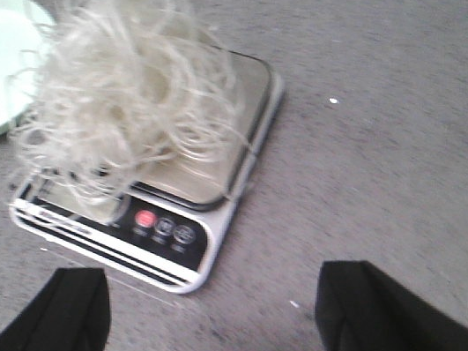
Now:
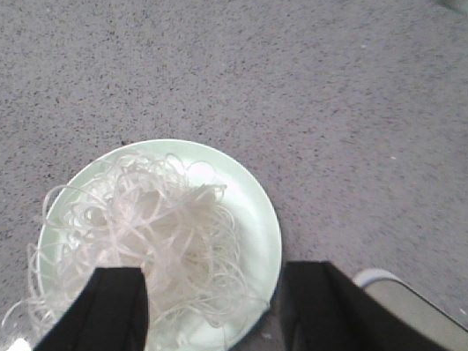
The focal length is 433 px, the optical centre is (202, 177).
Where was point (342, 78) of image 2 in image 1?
out of view
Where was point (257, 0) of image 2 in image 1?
out of view
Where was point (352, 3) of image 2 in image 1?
out of view
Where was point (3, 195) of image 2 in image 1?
out of view
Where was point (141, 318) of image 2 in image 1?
on the gripper
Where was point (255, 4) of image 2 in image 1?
out of view
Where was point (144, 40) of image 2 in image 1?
out of view
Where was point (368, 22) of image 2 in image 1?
out of view
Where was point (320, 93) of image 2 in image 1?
out of view
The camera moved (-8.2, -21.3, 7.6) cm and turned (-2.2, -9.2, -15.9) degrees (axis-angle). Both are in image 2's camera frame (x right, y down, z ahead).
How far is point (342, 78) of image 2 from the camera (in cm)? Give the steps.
Same point in image 1: out of view, so can't triangulate
Depth ~ 42.7 cm
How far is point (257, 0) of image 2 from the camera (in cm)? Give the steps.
Same point in image 1: out of view, so can't triangulate
Depth ~ 47.8 cm
